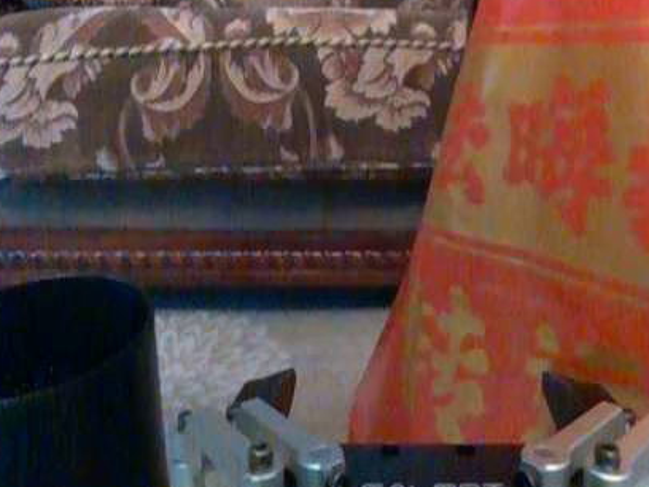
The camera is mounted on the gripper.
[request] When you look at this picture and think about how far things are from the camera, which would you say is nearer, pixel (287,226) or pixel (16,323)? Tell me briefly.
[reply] pixel (16,323)
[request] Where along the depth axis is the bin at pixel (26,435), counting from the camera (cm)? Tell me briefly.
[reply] 49.0 centimetres or so.
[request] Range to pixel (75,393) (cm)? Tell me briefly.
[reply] Roughly 49.9 centimetres from the viewpoint.
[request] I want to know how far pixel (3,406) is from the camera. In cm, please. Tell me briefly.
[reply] Estimated at 47.7 centimetres.
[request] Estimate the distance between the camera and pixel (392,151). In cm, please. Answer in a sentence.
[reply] It's about 89.3 centimetres away.
